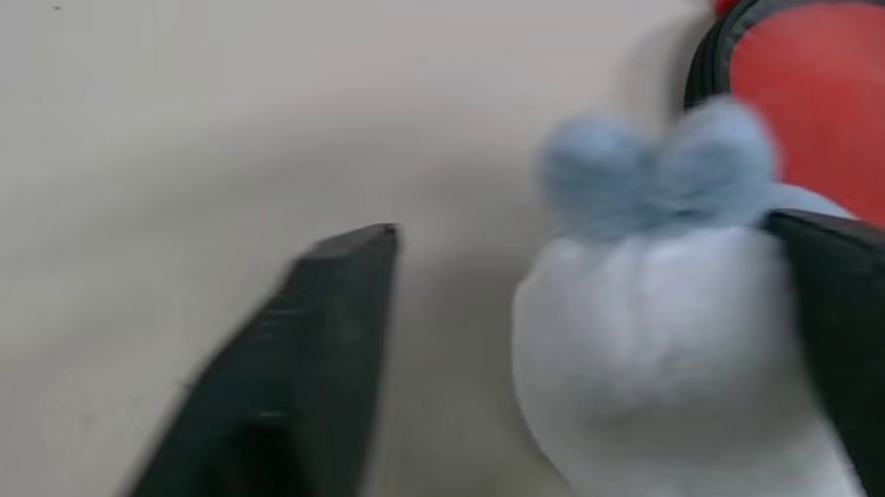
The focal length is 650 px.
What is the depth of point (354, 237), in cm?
9.9
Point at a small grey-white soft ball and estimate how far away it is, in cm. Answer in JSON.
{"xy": [667, 343], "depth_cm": 8.9}
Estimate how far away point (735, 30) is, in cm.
20.3
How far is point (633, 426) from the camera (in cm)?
9.2
